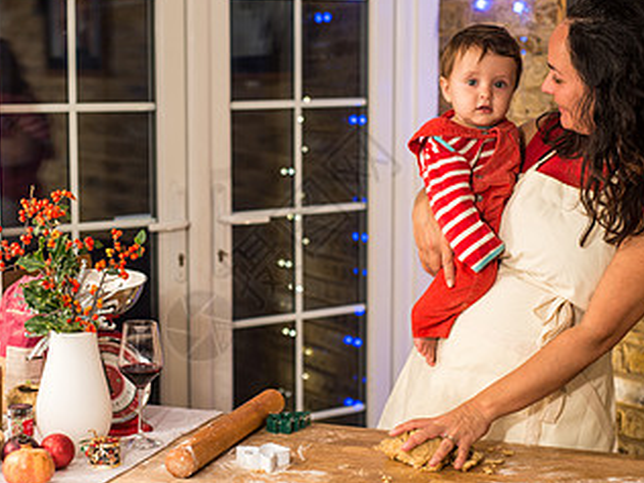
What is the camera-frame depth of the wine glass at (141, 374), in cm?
230.5
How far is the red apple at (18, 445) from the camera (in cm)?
216.9
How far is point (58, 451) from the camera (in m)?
2.146
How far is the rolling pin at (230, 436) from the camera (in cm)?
221.7
